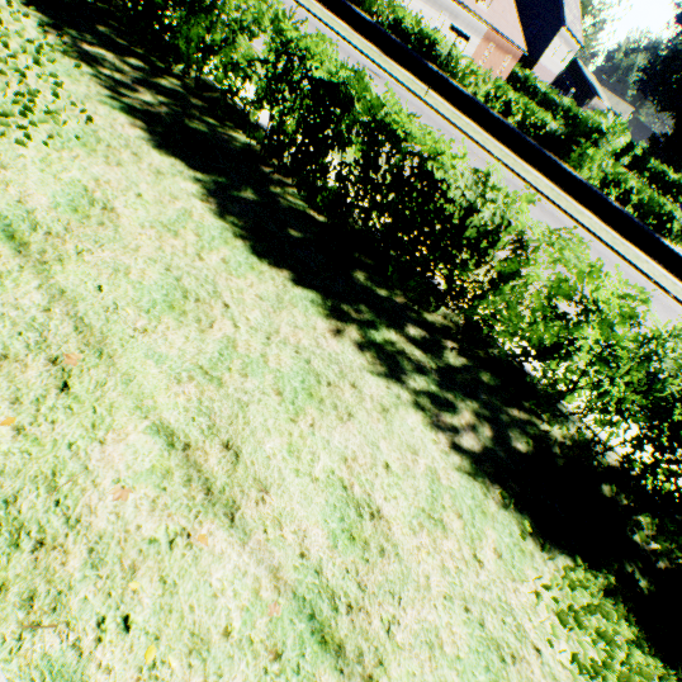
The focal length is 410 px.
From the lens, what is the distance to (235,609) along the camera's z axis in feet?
7.76

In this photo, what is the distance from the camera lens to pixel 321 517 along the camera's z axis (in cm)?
302

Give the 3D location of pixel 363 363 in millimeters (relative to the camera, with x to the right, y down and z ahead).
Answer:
(236, 257, 4467)

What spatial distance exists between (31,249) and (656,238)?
20.5m

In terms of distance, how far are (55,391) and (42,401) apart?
11 centimetres

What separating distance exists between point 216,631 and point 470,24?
134ft

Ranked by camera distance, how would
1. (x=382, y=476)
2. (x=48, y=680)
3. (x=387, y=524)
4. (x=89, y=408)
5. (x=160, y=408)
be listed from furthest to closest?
1. (x=382, y=476)
2. (x=387, y=524)
3. (x=160, y=408)
4. (x=89, y=408)
5. (x=48, y=680)

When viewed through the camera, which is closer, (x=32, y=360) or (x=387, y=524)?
(x=32, y=360)

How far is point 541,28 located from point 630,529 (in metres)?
56.6

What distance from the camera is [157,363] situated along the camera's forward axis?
3.28m

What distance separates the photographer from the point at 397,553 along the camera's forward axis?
122 inches

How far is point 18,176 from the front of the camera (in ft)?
13.0

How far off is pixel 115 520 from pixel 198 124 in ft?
20.1

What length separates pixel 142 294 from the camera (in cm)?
369

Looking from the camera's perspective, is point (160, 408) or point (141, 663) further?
point (160, 408)

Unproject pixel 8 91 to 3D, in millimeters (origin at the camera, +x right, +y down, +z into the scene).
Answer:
(-3890, -2889, 4820)

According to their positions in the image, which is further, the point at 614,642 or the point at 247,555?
the point at 614,642

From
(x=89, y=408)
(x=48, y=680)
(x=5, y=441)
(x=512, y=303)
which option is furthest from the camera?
(x=512, y=303)

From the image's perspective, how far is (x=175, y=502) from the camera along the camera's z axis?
2.62m

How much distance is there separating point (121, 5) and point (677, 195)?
6277 centimetres

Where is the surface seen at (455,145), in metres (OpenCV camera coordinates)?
(3.96, -6.76, 14.60)

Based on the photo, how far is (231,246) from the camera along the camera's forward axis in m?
4.79

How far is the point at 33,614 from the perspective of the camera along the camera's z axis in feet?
6.42
